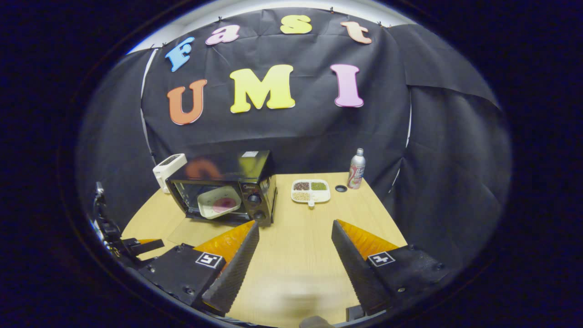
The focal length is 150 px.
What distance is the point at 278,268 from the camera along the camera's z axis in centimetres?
28.3

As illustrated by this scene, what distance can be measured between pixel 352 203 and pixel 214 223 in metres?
0.521

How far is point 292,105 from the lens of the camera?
70.7cm

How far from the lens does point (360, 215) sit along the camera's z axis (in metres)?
0.446

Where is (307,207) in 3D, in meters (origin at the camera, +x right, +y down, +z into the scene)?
(0.053, 0.167, 0.511)

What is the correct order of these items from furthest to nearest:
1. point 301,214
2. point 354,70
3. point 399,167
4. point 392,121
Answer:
point 399,167, point 392,121, point 354,70, point 301,214

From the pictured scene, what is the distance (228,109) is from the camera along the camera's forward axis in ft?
2.276

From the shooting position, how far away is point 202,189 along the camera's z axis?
496mm

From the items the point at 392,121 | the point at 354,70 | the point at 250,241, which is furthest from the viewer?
the point at 392,121

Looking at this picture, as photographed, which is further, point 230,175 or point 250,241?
point 230,175

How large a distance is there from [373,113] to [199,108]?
1.019m

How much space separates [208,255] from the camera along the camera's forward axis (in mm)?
68

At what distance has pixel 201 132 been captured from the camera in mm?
736

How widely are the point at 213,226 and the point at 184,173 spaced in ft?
0.756

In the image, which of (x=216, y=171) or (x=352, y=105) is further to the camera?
(x=352, y=105)

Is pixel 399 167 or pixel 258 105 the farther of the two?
pixel 399 167

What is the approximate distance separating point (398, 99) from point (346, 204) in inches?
31.40

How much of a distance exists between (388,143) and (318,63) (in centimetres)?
69.0

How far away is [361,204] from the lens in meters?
0.496

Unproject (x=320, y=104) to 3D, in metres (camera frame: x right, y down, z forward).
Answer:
(0.149, -0.375, 0.698)

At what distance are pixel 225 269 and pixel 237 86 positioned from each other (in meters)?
0.866

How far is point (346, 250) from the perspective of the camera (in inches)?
3.65

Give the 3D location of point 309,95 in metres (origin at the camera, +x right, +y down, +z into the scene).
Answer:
(0.089, -0.426, 0.682)
